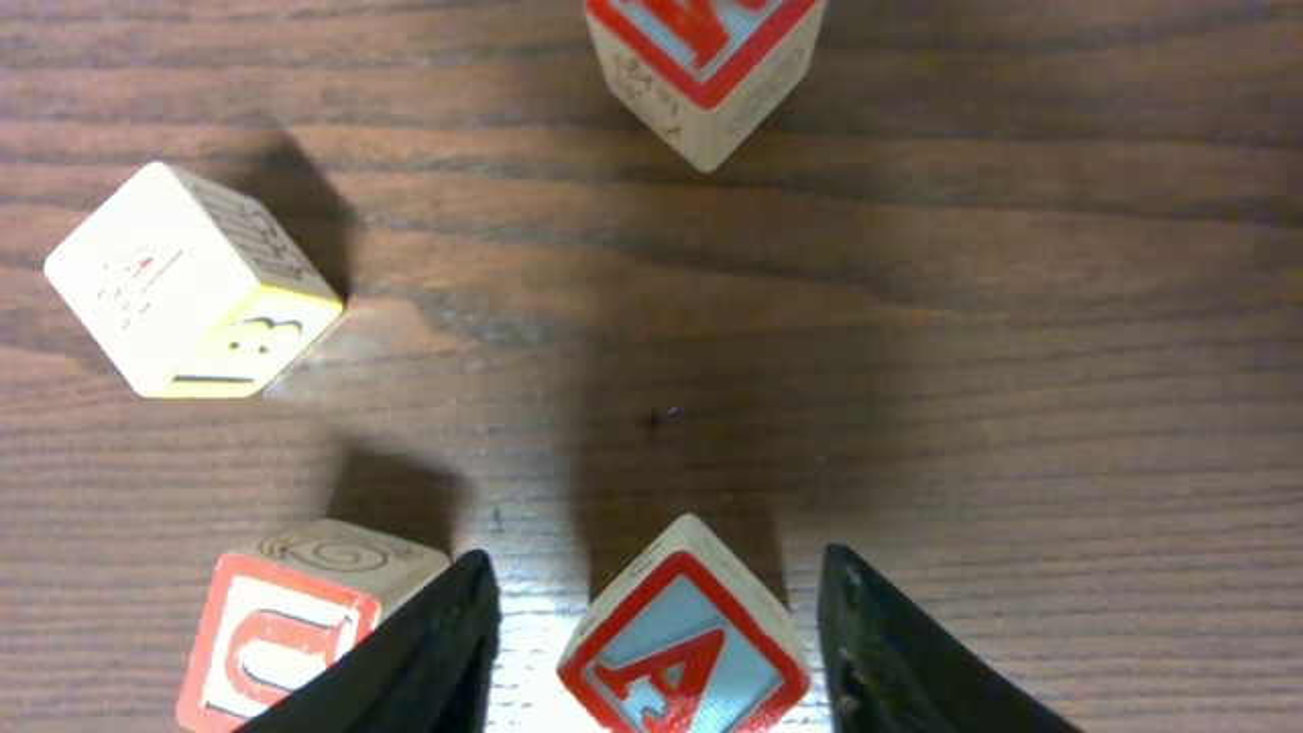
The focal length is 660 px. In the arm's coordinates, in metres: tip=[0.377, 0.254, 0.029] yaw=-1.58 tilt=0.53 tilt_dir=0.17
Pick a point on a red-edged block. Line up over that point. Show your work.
Red-edged block: pixel (685, 658)
Going straight down, the gripper lands at: (649, 594)
Gap right in the picture ≈ 0.005 m
Gap up in the picture ≈ -0.010 m
Picture right, in the arm's axes = (cos(yaw), sin(yaw)) = (cos(-1.58), sin(-1.58)) = (-0.009, -1.000)
Picture up, in the arm's axes = (-sin(yaw), cos(yaw)) = (1.000, -0.009)
Move = gap right · picture right + gap up · picture up = 0.005 · (-0.009, -1.000) + (-0.010) · (1.000, -0.009) = (-0.010, -0.005) m
Target = tip + move = (0.377, 0.254) + (-0.010, -0.005) = (0.367, 0.249) m
Length of the move = √((-0.010)² + (-0.005)²) = 0.011 m
Already lined up (within 0.02 m)? 0.011 < 0.02, so yes
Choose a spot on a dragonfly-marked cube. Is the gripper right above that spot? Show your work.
Dragonfly-marked cube: pixel (200, 298)
Going straight down, the gripper lands at: (649, 594)
Gap right in the picture ≈ -0.077 m
Gap up in the picture ≈ 0.046 m
Picture right, in the arm's axes = (cos(yaw), sin(yaw)) = (cos(-1.58), sin(-1.58)) = (-0.009, -1.000)
Picture up, in the arm's axes = (-sin(yaw), cos(yaw)) = (1.000, -0.009)
Move = gap right · picture right + gap up · picture up = -0.077 · (-0.009, -1.000) + 0.046 · (1.000, -0.009) = (0.047, 0.077) m
Target = tip + move = (0.377, 0.254) + (0.047, 0.077) = (0.424, 0.331) m
Length of the move = √(0.047² + 0.077²) = 0.090 m
Lined up (within 0.02 m)? 0.090 ≥ 0.02, so no
